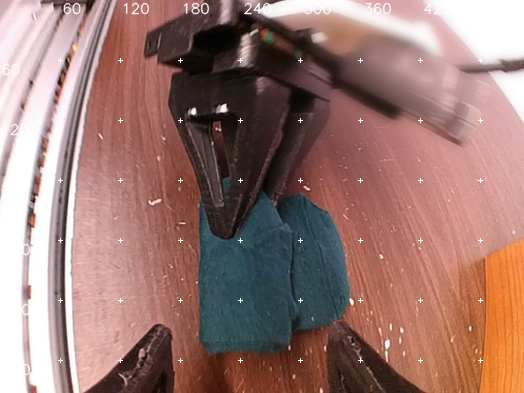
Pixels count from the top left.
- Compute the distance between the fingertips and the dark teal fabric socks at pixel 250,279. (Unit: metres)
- 0.044 meters
